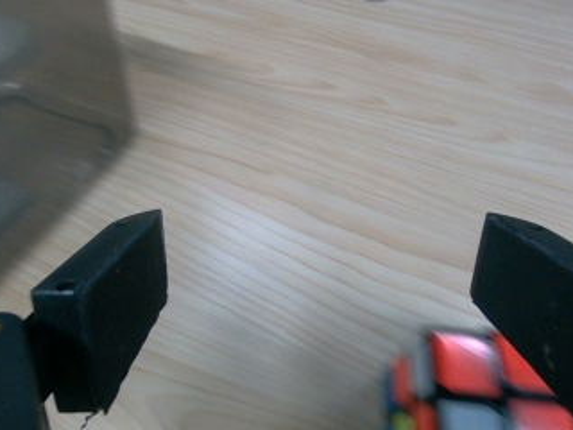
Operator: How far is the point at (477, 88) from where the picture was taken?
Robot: 11.0 inches
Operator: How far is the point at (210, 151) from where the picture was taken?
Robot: 9.2 inches
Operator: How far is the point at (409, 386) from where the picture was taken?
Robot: 4.8 inches
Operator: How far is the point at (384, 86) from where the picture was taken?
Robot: 11.0 inches
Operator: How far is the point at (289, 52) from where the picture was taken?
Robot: 11.9 inches
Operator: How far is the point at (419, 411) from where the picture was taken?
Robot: 4.3 inches
